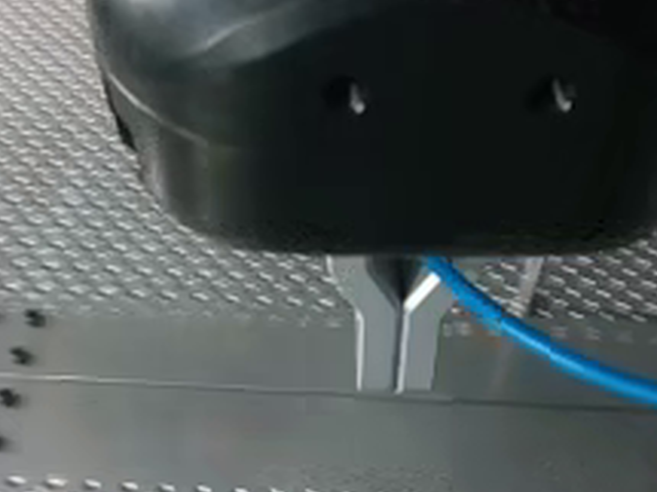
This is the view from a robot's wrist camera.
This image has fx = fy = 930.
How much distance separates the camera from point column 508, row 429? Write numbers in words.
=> Five hundred twenty-seven millimetres.
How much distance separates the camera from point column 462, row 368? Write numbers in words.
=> Five hundred fifty-eight millimetres.
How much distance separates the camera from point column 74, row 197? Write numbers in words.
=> Six hundred fifty-two millimetres.
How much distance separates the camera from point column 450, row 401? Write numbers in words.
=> Five hundred forty millimetres.
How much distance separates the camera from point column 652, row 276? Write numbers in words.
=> Six hundred sixteen millimetres.
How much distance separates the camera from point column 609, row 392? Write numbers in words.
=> Five hundred forty-nine millimetres.
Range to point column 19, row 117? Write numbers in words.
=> Seven hundred twelve millimetres.
